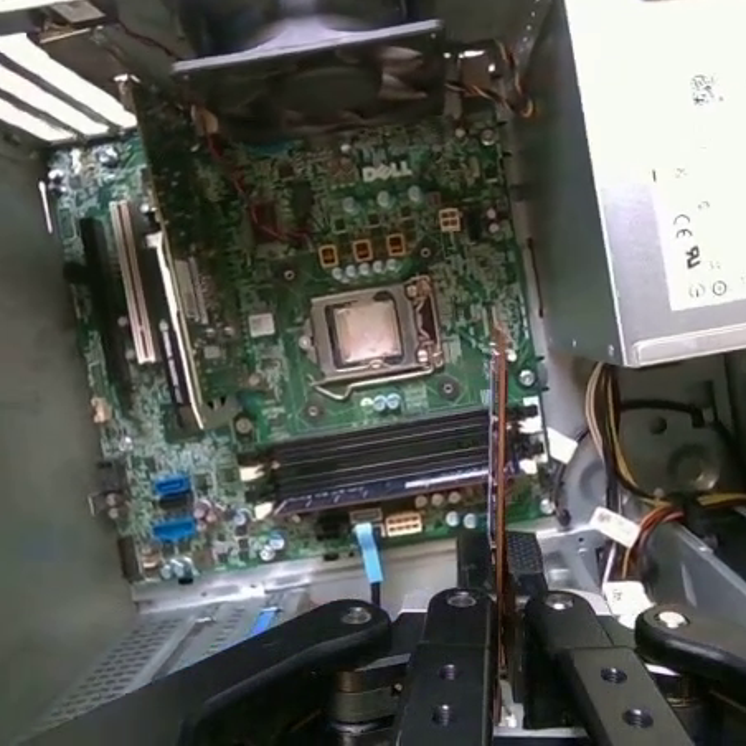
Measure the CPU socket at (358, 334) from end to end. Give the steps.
Actual size ≈ 7.3 cm
Opposite edges: (302, 344), (436, 321)
Size in pixels = √((436 − 302)² + (344 − 321)²) = 136 px
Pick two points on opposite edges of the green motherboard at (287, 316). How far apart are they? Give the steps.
Actual size ≈ 24.5 cm
Opposite edges: (81, 346), (524, 283)
Size in pixels = √((524 − 81)² + (346 − 283)²) = 447 px
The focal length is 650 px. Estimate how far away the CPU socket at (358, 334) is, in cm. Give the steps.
Depth = focal length × actual size ÷ size in pixels = 650 × 7.3 ÷ 136 = 34.9 cm
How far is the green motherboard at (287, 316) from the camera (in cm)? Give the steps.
Depth = focal length × actual size ÷ size in pixels = 650 × 24.5 ÷ 447 = 35.6 cm
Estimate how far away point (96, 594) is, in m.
0.335
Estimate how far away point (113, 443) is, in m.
0.358
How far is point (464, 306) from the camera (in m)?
0.356
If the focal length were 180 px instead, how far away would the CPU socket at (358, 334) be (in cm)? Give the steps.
Depth = focal length × actual size ÷ size in pixels = 180 × 7.3 ÷ 136 = 9.7 cm
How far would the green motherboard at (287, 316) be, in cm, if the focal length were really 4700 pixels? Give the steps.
Depth = focal length × actual size ÷ size in pixels = 4700 × 24.5 ÷ 447 = 257.6 cm
